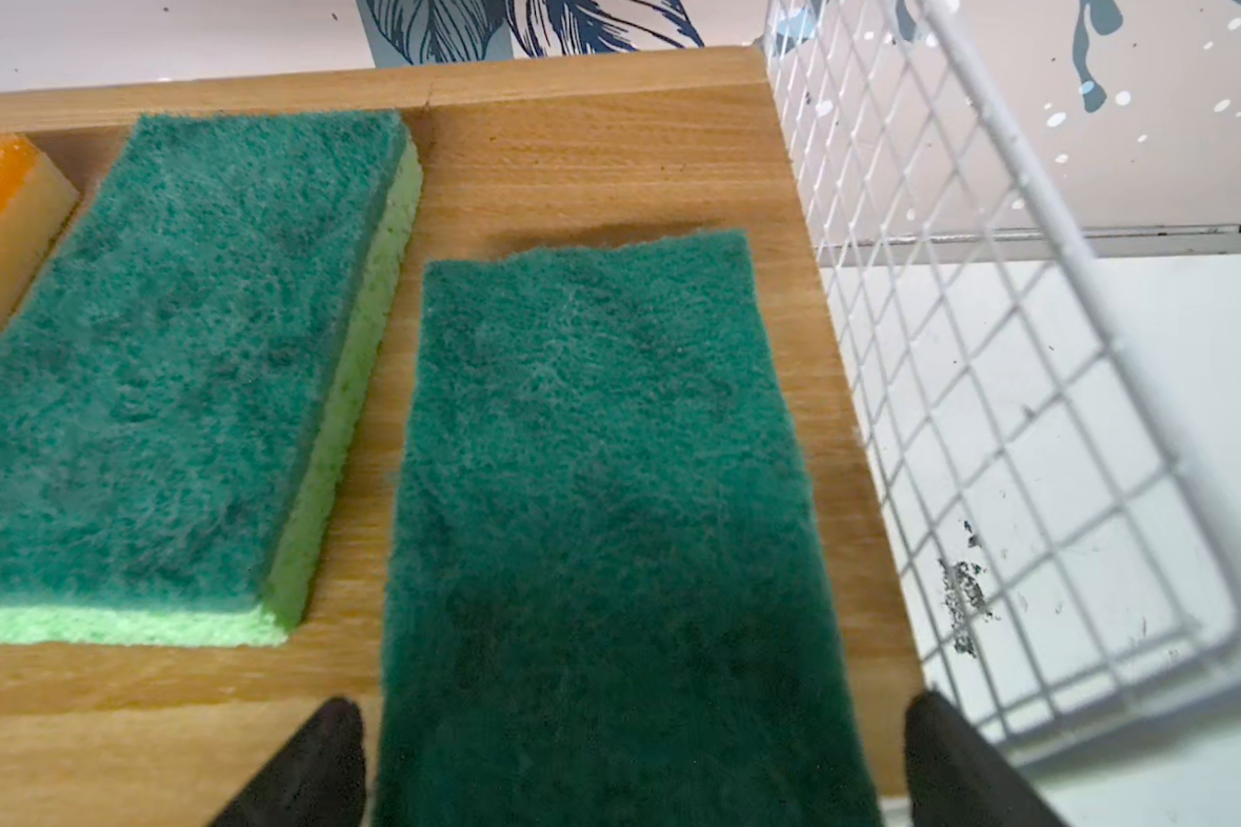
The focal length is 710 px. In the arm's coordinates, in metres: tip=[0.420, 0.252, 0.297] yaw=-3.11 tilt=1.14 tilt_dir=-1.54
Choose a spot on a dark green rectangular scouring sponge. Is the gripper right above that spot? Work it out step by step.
Dark green rectangular scouring sponge: pixel (612, 522)
Going straight down, the gripper lands at: (627, 738)
Error right in the picture ≈ -0.002 m
Error up in the picture ≈ 0.029 m
Picture right, in the arm's axes = (cos(yaw), sin(yaw)) = (cos(-3.11), sin(-3.11)) = (-1.000, -0.032)
Picture up, in the arm's axes = (-sin(yaw), cos(yaw)) = (0.032, -1.000)
Move = error right × picture right + error up × picture up = -0.002 × (-1.000, -0.032) + 0.029 × (0.032, -1.000) = (0.003, -0.029) m
Target = tip + move = (0.420, 0.252) + (0.003, -0.029) = (0.423, 0.223) m
Distance to move = √(0.003² + (-0.029)²) = 0.029 m
Lined up (within 0.02 m)? 0.029 ≥ 0.02, so no
